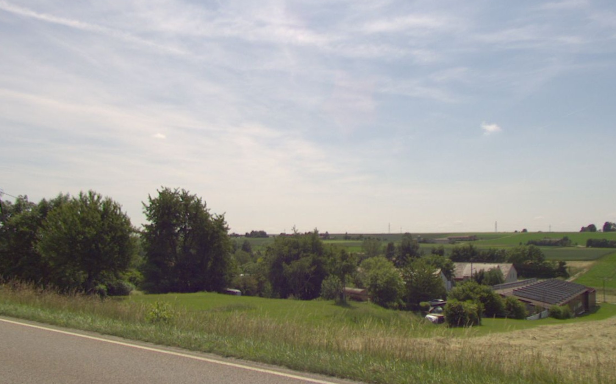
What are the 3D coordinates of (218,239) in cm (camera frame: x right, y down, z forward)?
(-1120, 575, 6774)

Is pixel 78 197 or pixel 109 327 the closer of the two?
pixel 109 327

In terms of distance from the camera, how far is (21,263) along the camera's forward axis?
5357cm

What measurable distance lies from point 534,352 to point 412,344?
24.8ft

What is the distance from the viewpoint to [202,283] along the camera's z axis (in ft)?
219

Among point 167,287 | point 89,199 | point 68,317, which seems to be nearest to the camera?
point 68,317

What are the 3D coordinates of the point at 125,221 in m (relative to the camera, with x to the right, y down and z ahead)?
(-14.83, 2.28, 43.43)

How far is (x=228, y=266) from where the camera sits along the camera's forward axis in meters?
69.2

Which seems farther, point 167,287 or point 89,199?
point 167,287

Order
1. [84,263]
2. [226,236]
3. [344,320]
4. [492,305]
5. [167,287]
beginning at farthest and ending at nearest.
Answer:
[492,305]
[226,236]
[167,287]
[84,263]
[344,320]

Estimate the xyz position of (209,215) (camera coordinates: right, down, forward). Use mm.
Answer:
(-13160, 3083, 72473)

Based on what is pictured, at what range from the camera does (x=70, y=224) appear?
132 feet

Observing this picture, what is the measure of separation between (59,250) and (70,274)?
1.99 meters

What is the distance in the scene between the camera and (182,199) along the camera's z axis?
238ft

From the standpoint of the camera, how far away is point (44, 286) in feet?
165

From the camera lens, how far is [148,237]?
70478mm

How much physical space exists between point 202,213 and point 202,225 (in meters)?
1.53

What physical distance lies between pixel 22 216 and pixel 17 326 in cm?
4353

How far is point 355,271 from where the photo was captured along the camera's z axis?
3888 centimetres

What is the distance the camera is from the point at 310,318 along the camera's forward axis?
3173 centimetres

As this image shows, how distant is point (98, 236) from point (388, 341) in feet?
77.4

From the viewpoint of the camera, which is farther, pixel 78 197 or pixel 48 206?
pixel 48 206

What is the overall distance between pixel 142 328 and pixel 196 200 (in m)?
62.5
